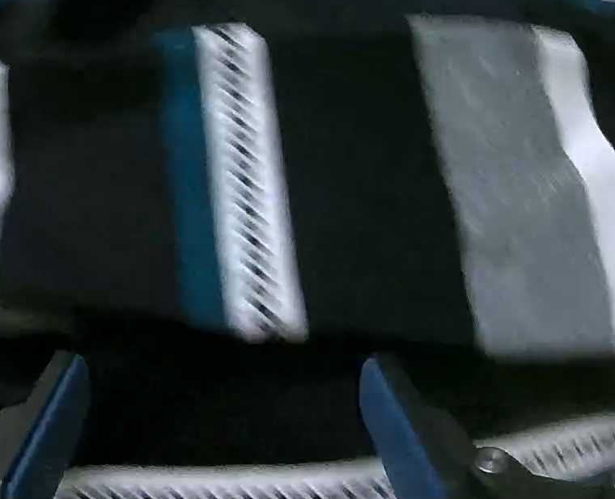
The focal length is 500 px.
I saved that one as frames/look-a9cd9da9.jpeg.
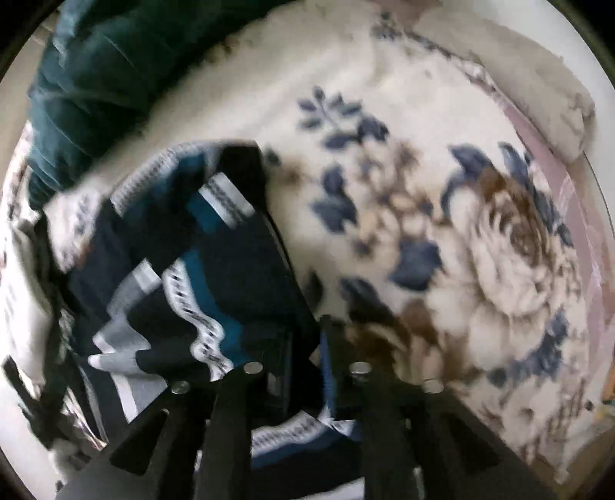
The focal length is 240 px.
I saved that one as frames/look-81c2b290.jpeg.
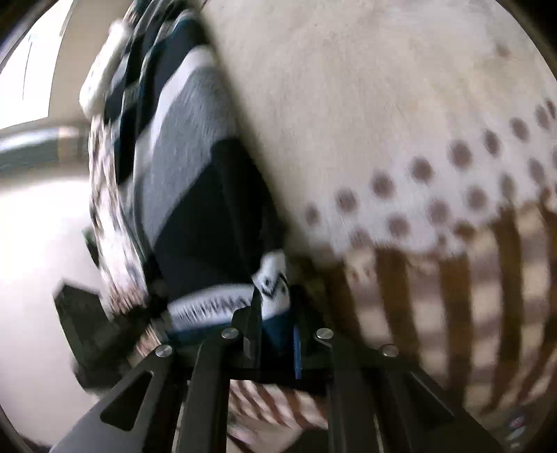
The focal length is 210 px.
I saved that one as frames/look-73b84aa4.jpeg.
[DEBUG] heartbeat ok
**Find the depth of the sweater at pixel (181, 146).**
14 cm

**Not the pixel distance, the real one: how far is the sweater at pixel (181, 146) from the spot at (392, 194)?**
15 cm

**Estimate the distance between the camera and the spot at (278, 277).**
10 cm

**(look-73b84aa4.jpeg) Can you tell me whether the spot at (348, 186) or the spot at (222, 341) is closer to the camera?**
the spot at (222, 341)

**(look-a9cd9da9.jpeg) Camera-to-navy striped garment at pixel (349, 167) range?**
20 cm

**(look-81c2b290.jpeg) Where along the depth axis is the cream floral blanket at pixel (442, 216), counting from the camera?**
19 cm

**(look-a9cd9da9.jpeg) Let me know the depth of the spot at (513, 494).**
7 cm

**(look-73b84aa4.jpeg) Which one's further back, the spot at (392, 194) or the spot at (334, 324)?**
the spot at (334, 324)

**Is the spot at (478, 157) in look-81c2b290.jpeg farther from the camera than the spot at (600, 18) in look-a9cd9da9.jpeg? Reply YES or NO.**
NO

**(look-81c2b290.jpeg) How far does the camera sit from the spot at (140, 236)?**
20 cm

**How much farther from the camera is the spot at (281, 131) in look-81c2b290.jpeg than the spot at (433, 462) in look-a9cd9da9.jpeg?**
13 cm

